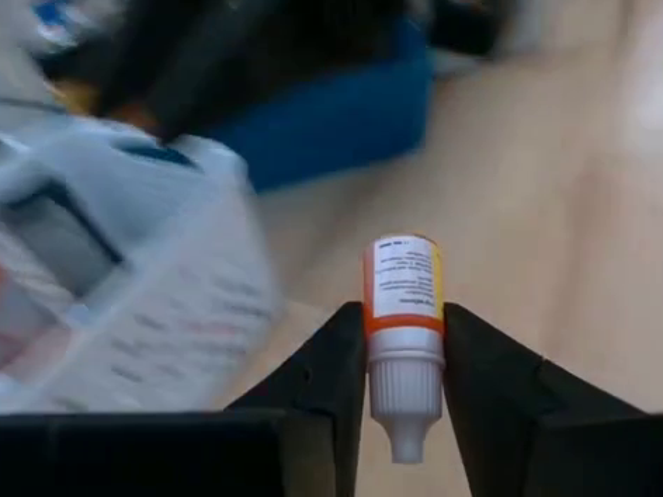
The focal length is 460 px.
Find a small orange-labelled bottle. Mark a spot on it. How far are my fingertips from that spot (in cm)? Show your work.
Where the fingertips would meet: at (404, 328), depth ≈ 11.0 cm
Small orange-labelled bottle: at (402, 329), depth ≈ 9.3 cm
Forward = object depth - fingertip depth = 9.3 - 11.0 = -1.7 cm
Right of the fingertips ≈ -0.2 cm
Down from the fingertips ≈ -0.3 cm
Total distance = sqrt(forward^2 + right^2 + down^2) = sqrt((-1.7)^2 + (-0.2)^2 + (-0.3)^2) = 1.7 cm
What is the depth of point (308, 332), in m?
0.225
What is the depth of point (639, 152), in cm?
28.0
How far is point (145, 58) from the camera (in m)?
0.162
